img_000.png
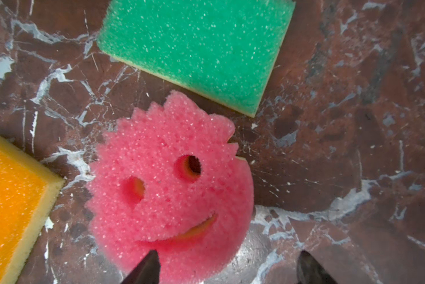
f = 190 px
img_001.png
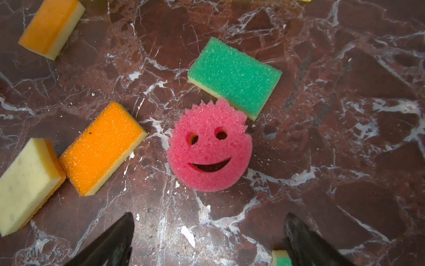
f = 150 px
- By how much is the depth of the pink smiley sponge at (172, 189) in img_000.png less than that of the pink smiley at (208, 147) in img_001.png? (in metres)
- 0.063 meters
